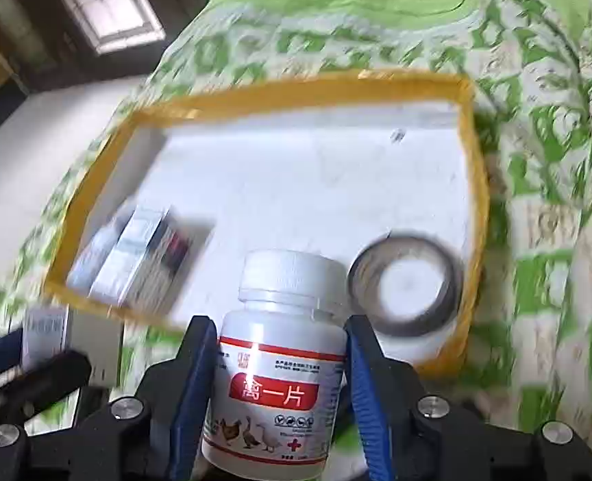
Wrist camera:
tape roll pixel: 405,287
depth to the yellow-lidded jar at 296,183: no yellow-lidded jar visible
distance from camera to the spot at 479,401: 7.3 inches
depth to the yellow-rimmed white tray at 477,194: 8.1 inches
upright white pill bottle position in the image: 279,373
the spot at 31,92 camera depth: 89.8 inches
